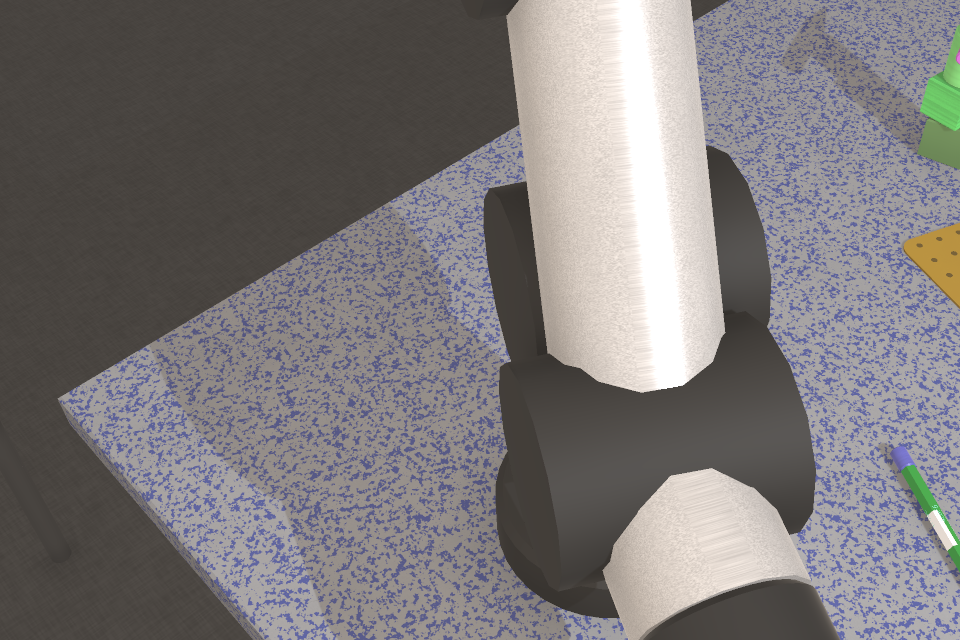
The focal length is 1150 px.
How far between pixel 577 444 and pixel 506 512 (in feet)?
0.633

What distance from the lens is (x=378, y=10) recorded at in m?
2.548

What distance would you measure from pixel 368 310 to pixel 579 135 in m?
0.356

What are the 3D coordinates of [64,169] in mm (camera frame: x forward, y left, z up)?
(2201, 794, 288)

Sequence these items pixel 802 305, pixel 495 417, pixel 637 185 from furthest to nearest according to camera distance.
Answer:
pixel 802 305
pixel 495 417
pixel 637 185

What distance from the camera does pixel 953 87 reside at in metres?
0.767

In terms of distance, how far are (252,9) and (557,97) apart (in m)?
2.324

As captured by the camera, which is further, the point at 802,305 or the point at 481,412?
the point at 802,305

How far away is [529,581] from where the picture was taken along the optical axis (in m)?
0.578

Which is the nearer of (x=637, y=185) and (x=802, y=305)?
(x=637, y=185)

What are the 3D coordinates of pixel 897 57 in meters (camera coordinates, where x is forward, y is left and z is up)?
(0.898, -0.326, 0.205)

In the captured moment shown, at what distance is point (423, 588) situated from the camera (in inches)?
23.25

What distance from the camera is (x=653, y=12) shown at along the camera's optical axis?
39.3cm

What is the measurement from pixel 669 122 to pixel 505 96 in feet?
6.361

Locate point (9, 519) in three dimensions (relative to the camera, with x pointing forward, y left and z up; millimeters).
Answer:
(1641, 670, -284)

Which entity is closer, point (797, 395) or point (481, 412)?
point (797, 395)

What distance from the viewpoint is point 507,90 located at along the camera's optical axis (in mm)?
2314

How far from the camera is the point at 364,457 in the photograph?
65.1 cm

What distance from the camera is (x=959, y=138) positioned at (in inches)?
30.92

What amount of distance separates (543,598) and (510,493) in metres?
0.055

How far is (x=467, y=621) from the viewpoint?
57.6 centimetres

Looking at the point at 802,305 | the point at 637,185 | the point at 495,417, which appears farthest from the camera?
the point at 802,305

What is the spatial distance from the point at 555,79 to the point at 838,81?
0.550m
